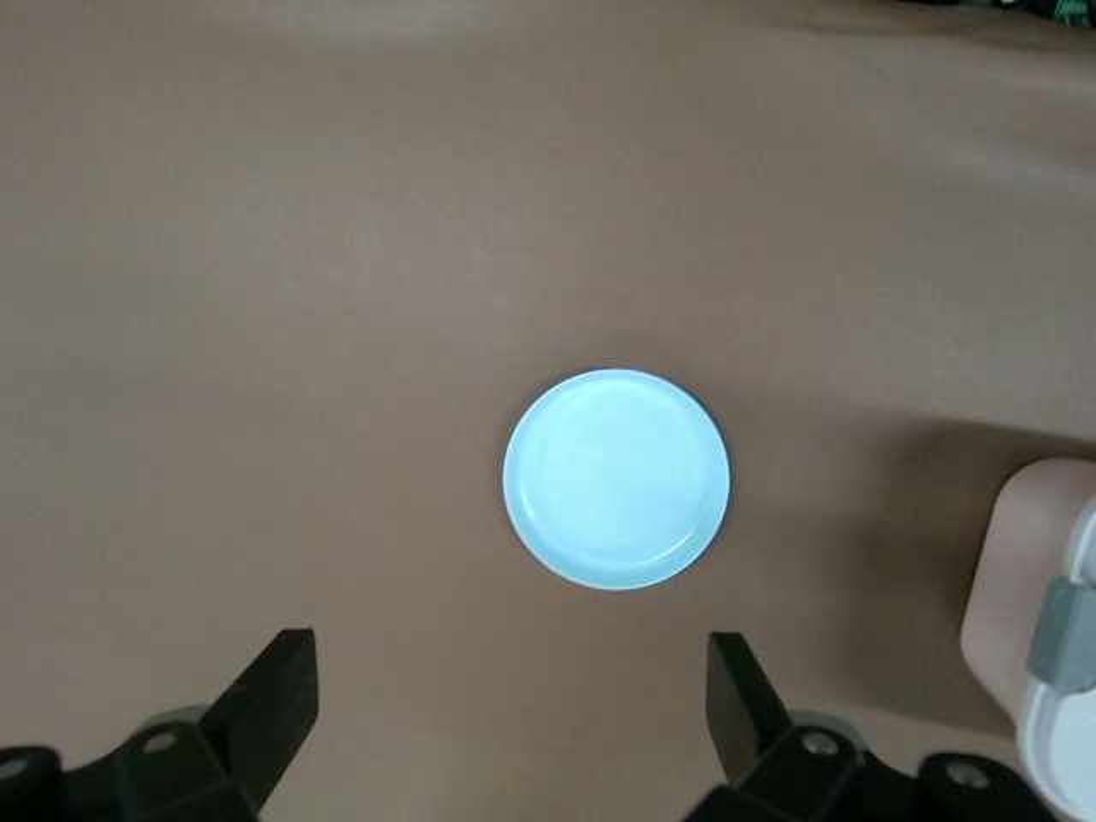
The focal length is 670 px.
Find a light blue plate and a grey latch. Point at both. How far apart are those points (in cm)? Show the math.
Light blue plate: pixel (619, 466), depth ~ 55.9 cm
Grey latch: pixel (1064, 646), depth ~ 39.4 cm
Offset across the image ~ 26.8 cm
Depth offset = 55.9 - 39.4 = 16.5 cm
Straight-line distance = sqrt(offset across the image**2 + depth offset**2) = sqrt(26.8**2 + 16.5**2) = 31.5 cm
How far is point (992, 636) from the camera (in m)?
0.495
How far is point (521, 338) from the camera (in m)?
0.559
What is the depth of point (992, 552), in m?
0.518
